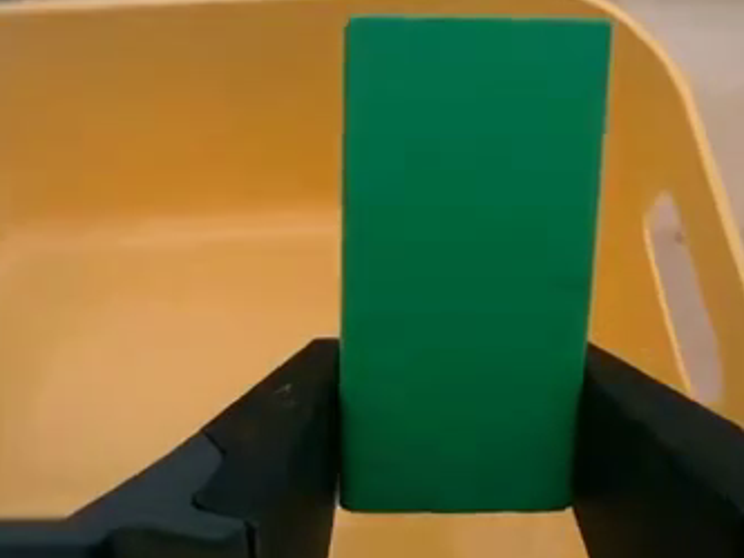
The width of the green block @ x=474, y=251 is 3.0 centimetres.
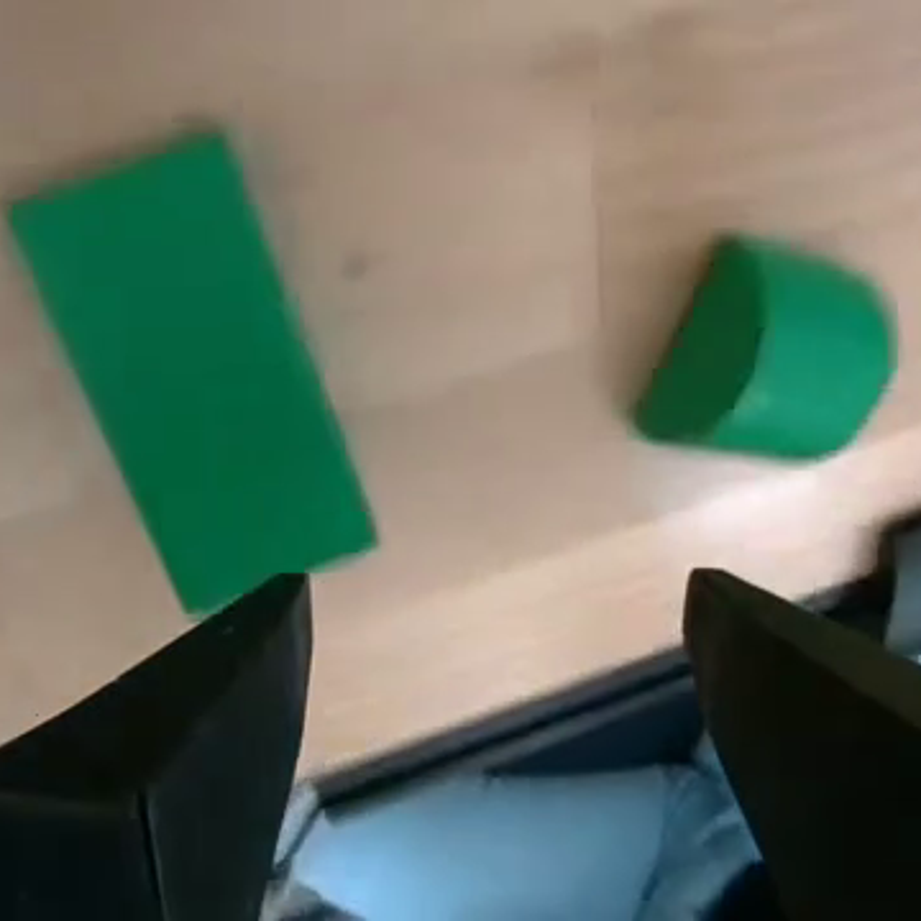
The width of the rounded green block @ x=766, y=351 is 3.7 centimetres.
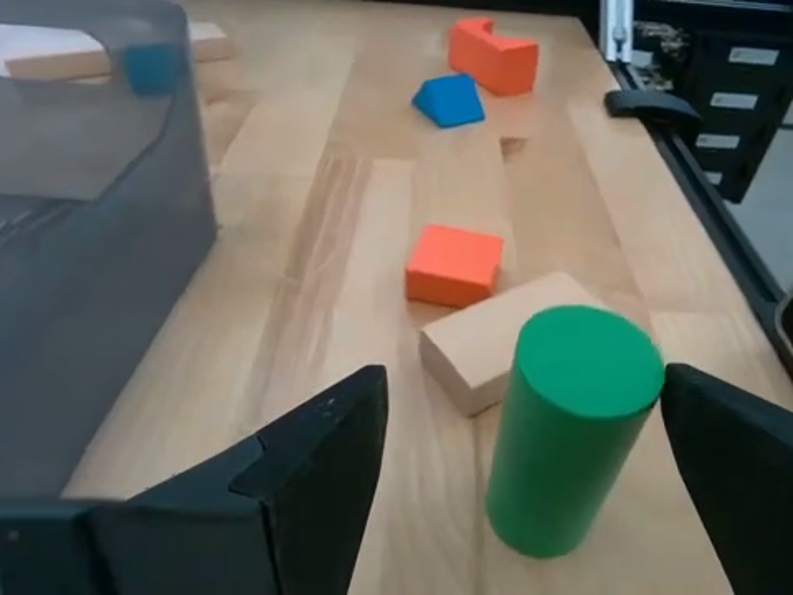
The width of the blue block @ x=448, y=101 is 3.6 centimetres.
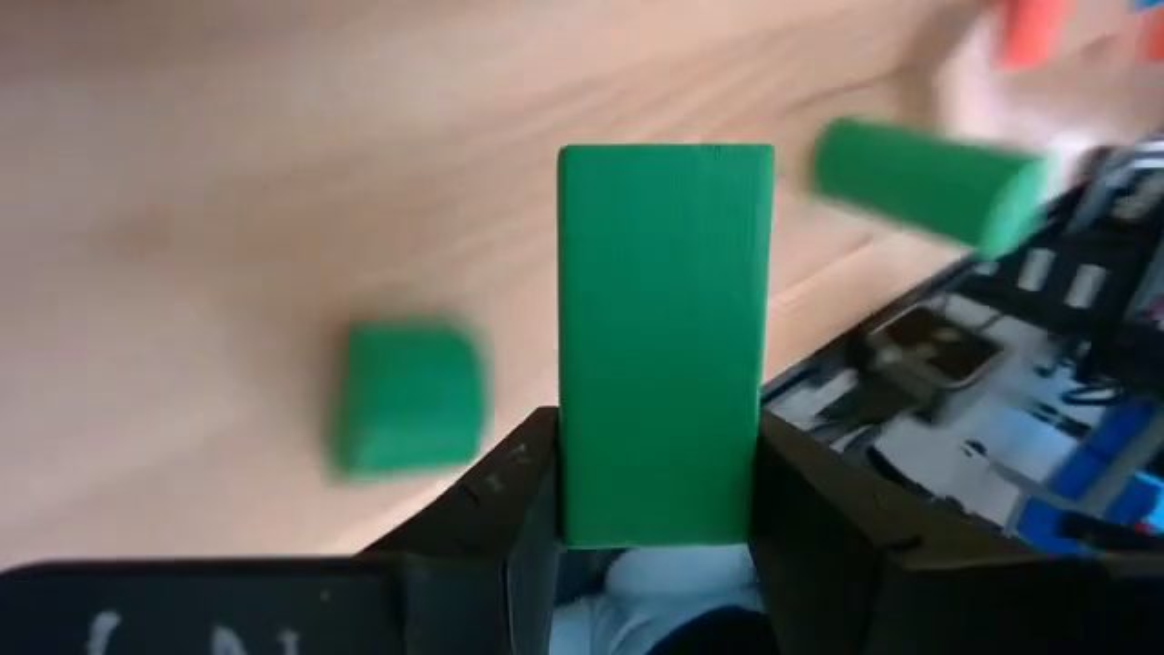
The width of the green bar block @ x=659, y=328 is 2.9 centimetres.
